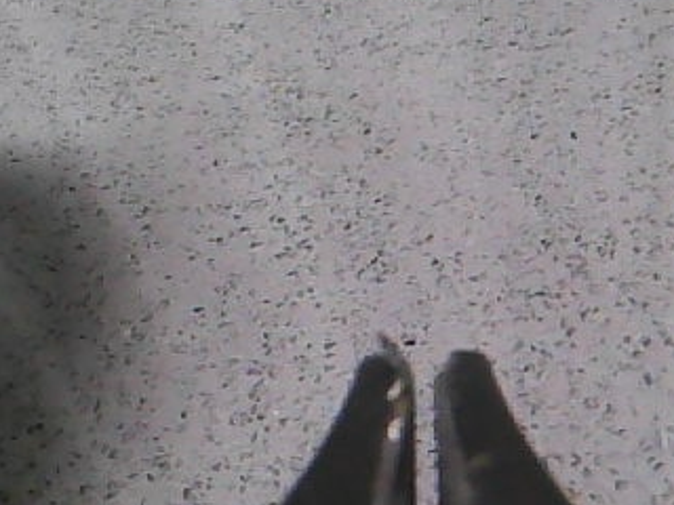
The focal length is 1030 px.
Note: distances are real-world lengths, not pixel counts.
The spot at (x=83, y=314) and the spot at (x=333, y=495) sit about 21.6 cm from each other.
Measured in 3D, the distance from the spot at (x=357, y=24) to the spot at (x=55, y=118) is 10.8 cm.
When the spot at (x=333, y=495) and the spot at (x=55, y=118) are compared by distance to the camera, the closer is the spot at (x=333, y=495).
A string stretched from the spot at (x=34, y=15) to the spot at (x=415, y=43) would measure 15.6 cm.
